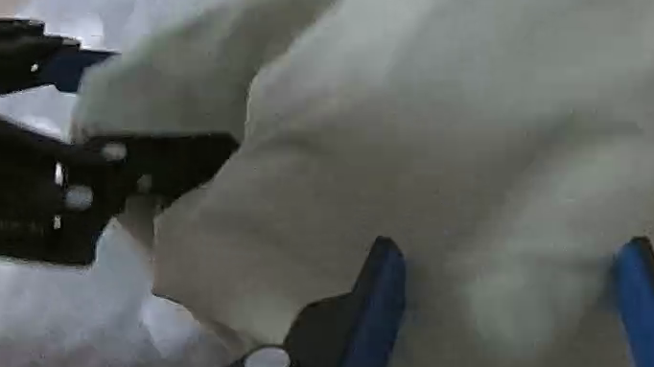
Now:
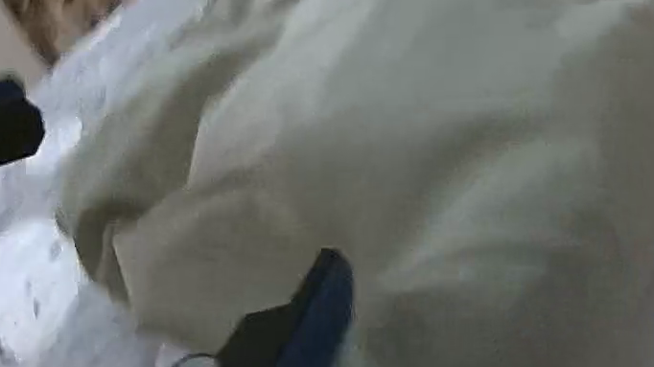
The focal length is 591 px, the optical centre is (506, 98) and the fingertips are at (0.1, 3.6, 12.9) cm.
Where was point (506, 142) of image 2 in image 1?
[581, 148]
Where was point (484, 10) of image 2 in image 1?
[576, 1]
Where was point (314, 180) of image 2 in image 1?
[375, 157]
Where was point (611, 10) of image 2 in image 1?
out of view
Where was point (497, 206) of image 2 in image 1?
[562, 214]
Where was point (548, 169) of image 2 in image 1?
[619, 182]
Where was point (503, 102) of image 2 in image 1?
[585, 104]
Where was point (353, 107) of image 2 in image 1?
[427, 82]
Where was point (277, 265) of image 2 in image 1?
[324, 247]
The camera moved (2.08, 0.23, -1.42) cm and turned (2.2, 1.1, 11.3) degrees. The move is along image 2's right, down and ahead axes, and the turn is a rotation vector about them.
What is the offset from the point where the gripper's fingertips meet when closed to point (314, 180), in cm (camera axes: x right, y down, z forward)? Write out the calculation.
Match in image 1: (375, 157)
Lens distortion: too large to triangulate
Depth by eye ≈ 15.2 cm
Right of the camera ≈ -5.2 cm
Down from the camera ≈ 2.2 cm
From the fingertips = (right, down, depth) - fingertips = (-5.2, 2.2, 15.2) - (0.1, 3.6, 12.9) = (-5.3, -1.4, 2.3) cm
Between the fingers? no
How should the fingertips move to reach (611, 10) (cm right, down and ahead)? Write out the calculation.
Match in image 1: out of view, so can't triangulate
Depth by eye ≈ 17.5 cm
Right of the camera = (x - centre x) * depth / focal length = (611 - 506) * 17.5 / 591 = 3.1 cm
Down from the camera = (y - centre y) * depth / focal length = (10 - 98) * 17.5 / 591 = -2.6 cm
From the fingertips = (right, down, depth) - fingertips = (3.1, -2.6, 17.5) - (0.1, 3.6, 12.9) = (3.0, -6.2, 4.6) cm
Between the fingers? no
